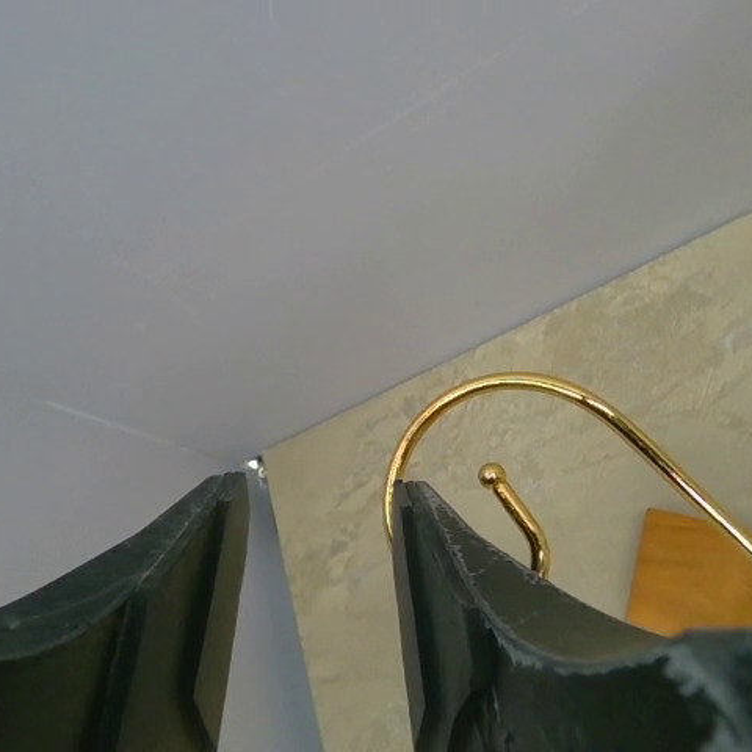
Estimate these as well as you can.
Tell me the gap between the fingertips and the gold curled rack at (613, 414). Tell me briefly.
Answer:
The gap is 365 millimetres.
